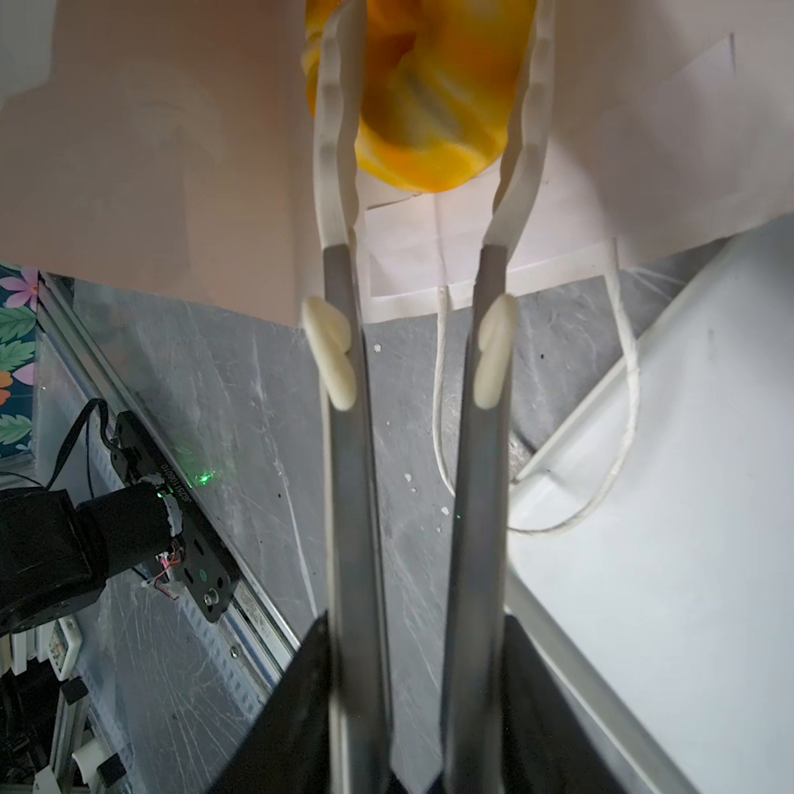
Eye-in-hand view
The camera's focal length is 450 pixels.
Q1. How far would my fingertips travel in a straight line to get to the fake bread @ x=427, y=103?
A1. 5.4 inches

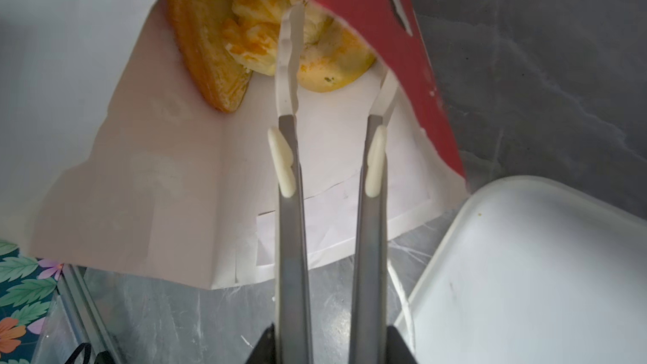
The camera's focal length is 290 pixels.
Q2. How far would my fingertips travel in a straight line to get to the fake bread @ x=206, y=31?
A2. 10.1 inches

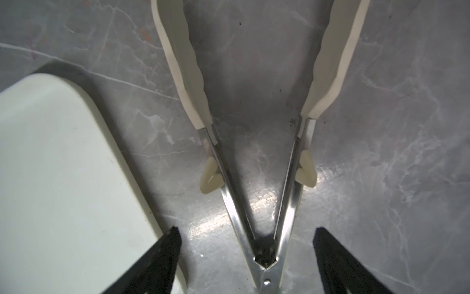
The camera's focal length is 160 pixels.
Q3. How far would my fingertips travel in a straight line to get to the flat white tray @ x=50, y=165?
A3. 7.0 inches

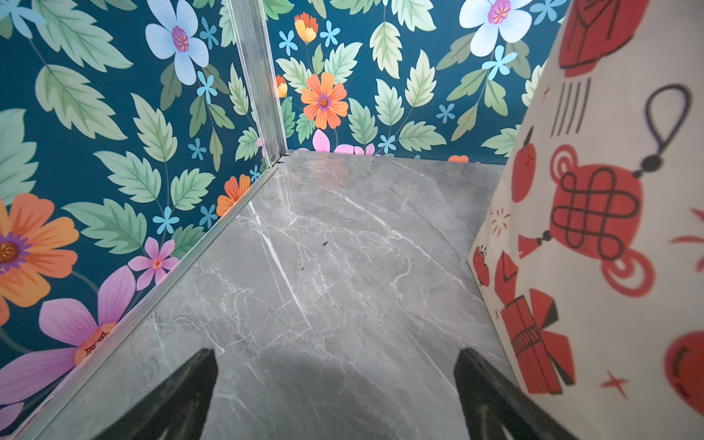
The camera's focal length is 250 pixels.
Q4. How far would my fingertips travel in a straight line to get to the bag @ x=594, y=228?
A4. 4.6 inches

